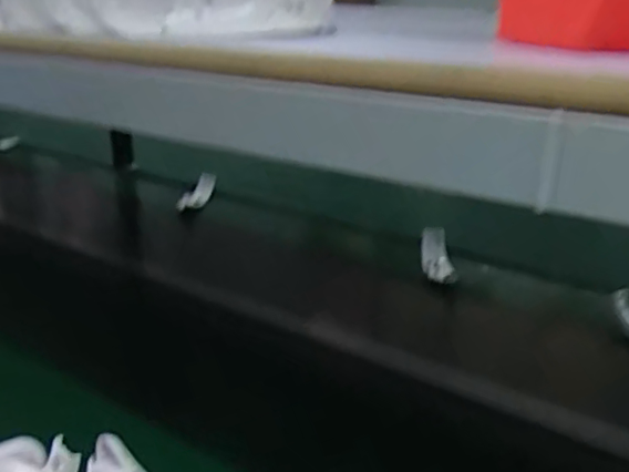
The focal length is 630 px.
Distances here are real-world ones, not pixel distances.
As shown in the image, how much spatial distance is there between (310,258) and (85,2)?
139.9 cm

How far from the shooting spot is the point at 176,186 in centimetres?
176.2

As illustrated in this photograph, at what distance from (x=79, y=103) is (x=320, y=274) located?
4.760ft

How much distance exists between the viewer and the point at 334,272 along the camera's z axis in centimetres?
189.9

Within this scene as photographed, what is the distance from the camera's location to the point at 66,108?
1.661ft

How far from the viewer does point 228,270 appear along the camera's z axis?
1963 mm

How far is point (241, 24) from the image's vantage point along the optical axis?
47.0 cm

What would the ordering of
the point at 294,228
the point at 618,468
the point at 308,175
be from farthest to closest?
the point at 294,228 → the point at 308,175 → the point at 618,468

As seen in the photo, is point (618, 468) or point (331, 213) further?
point (331, 213)

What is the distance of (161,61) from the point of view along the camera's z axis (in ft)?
1.26

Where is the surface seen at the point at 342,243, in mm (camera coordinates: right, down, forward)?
(78, 20, 1736)

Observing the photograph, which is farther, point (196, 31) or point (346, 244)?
point (346, 244)

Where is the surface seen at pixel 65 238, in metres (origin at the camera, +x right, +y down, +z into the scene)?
(-0.552, 0.006, 1.413)

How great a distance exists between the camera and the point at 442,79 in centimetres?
28.2

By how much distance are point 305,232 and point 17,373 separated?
0.80 metres

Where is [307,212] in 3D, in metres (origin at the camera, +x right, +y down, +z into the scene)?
(-0.019, -0.062, 1.637)

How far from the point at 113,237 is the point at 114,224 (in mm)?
53

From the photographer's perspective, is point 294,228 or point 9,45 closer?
point 9,45

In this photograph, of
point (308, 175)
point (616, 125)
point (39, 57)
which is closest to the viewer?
point (616, 125)

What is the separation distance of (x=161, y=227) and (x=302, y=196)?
0.54 meters

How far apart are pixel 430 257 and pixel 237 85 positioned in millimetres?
919

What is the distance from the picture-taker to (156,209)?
1858 millimetres

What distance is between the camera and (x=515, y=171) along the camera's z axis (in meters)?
0.27
